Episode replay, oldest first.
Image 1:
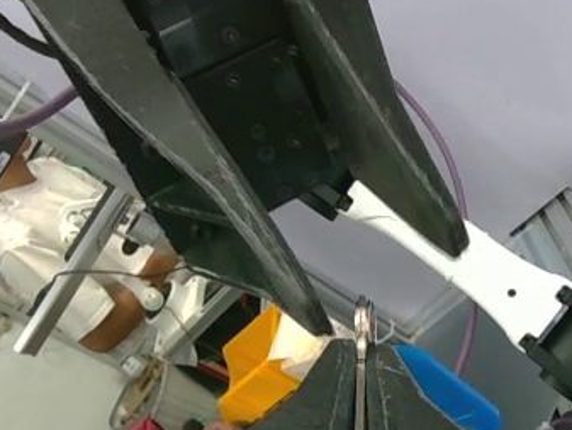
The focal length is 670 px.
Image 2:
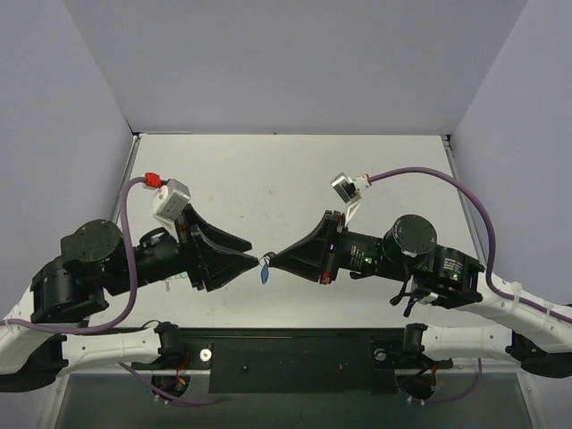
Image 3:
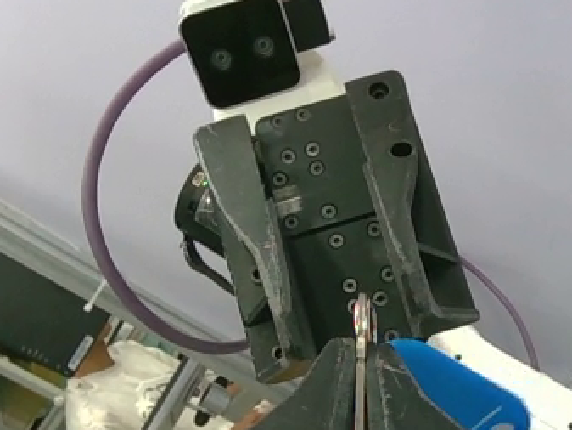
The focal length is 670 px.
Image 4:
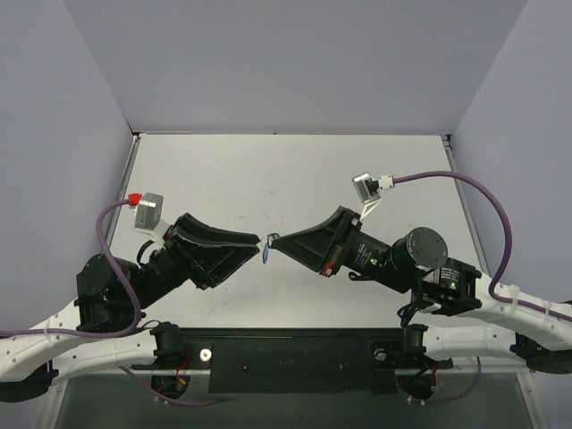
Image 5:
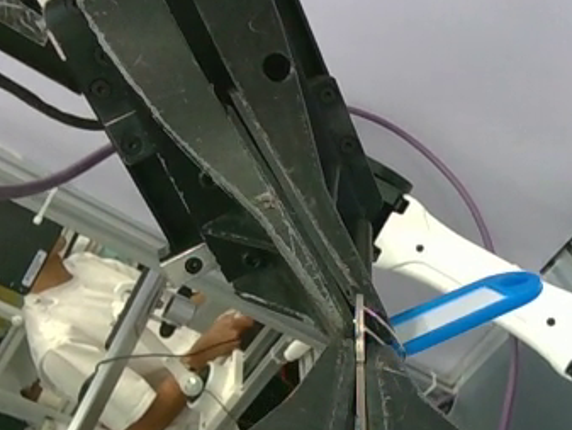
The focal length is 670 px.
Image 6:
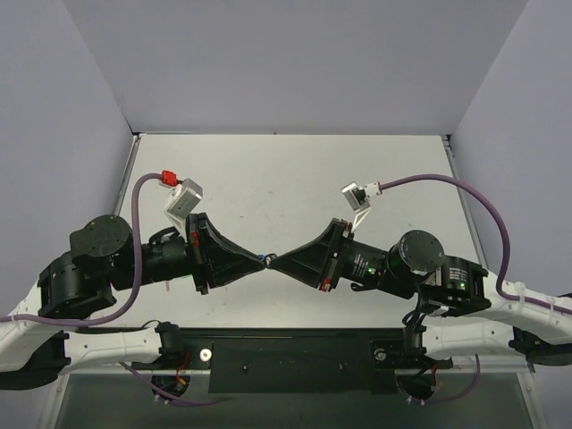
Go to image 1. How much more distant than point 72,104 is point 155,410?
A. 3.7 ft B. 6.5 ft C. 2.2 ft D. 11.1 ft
B
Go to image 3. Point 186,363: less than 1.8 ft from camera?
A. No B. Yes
A
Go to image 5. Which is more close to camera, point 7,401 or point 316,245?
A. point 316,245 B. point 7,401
A
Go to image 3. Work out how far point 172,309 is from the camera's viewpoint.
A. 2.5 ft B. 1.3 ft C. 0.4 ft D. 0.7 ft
A
